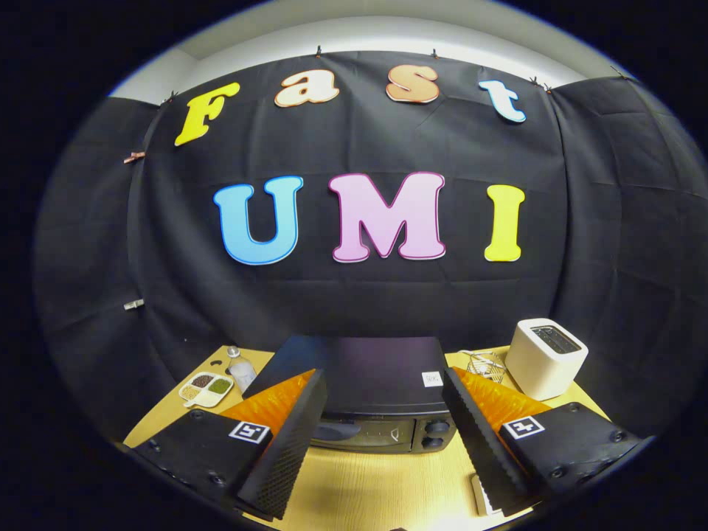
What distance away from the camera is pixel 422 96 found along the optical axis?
644 mm

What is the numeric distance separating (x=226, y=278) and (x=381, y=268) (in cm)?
57.3

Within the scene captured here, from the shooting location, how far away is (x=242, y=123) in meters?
0.696

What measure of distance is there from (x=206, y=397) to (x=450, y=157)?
1118 mm

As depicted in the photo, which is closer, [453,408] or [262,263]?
[453,408]

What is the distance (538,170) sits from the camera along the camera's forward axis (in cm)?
67.2

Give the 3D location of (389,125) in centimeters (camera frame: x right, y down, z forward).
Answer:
(10.3, -54.8, 68.7)

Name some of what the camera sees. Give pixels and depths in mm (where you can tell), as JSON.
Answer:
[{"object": "wooden table", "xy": [374, 479]}, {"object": "black toaster oven", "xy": [374, 383], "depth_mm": 307}, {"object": "divided white dish", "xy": [205, 388], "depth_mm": 489}, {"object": "small clear bottle", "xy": [240, 367]}, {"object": "white pop-up toaster", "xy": [546, 357], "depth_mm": 340}, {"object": "small wire rack", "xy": [484, 363]}]

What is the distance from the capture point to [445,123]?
0.672 metres

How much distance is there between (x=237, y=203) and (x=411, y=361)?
784mm

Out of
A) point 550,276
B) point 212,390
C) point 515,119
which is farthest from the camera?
point 550,276

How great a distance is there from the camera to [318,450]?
31.9cm

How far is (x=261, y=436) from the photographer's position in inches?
2.45

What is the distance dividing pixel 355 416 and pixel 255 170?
851 mm

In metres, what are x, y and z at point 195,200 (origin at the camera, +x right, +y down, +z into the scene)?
(-0.627, -0.294, 0.762)

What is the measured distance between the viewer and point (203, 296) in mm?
816

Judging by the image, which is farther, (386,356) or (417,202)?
(417,202)

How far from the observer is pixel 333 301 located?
828 mm
